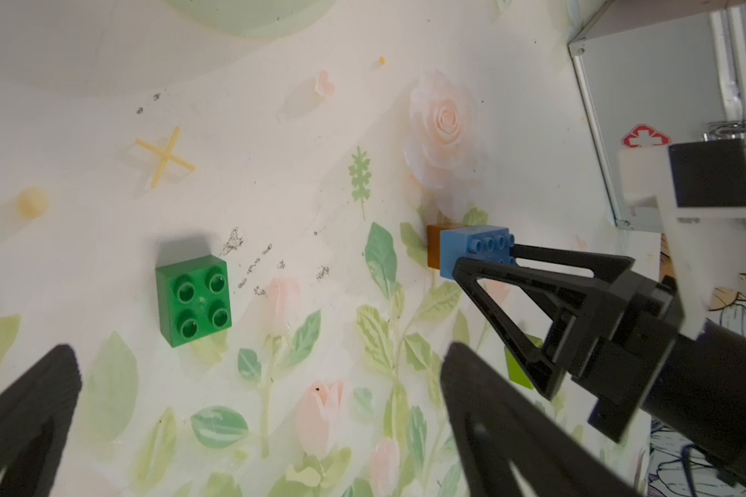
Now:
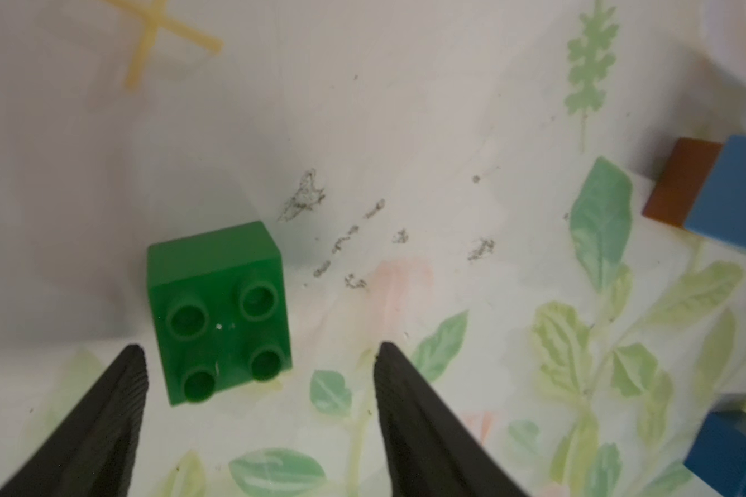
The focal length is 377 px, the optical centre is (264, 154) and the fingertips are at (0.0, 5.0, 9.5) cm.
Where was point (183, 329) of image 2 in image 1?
[184, 297]
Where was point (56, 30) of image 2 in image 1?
[123, 161]
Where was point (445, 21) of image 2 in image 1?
[292, 157]
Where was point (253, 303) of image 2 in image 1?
[215, 284]
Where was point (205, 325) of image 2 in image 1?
[193, 295]
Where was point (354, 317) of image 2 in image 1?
[260, 313]
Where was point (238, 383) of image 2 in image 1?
[206, 333]
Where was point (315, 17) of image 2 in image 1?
[236, 155]
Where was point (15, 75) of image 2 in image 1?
[102, 180]
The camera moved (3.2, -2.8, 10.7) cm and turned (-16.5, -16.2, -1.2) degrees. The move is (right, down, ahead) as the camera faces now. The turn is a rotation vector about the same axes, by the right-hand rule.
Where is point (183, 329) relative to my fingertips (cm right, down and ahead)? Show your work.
Same point in image 1: (184, 297)
Lens distortion: small
Without the rotation = (184, 297) rotated by (16.5, 16.2, 1.2) degrees = (292, 180)
Parallax in y = 180 - 329 = -149 px
Pixels from centre = 180 - 154 = 26 px
Depth = (focal length × move down - pixels from centre × move ahead) / parallax = (377 × (-2.8) - 26 × 10.7) / (-149) = (-1055.6 - 278.2) / (-149) = -1333.8 / (-149) = 9.0 cm
Right of the camera ≈ -1.9 cm
Down from the camera ≈ 3.9 cm
From the fingertips = (right, down, depth) - fingertips = (-1.9, 3.9, 9.0) - (0.0, 5.0, 9.5) = (-1.9, -1.1, -0.5) cm
Would the fingertips close on that exact spot? maybe
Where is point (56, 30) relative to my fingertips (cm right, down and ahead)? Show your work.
Same point in image 1: (123, 161)
Lens distortion: small
Without the rotation = (123, 161) rotated by (16.5, 16.2, 1.2) degrees = (234, 50)
Parallax in x = 234 - 56 = 178 px
Pixels from centre = 234 - 264 = -30 px
Depth = (focal length × move right - pixels from centre × move ahead) / parallax = (377 × 3.2 - (-30) × 10.7) / 178 = (1206.4 - (-321)) / 178 = 1527.4 / 178 = 8.6 cm
Right of the camera ≈ -4.7 cm
Down from the camera ≈ -2.6 cm
From the fingertips = (right, down, depth) - fingertips = (-4.7, -2.6, 8.6) - (0.0, 5.0, 9.5) = (-4.7, -7.6, -0.9) cm
Would the fingertips close on that exact spot? no
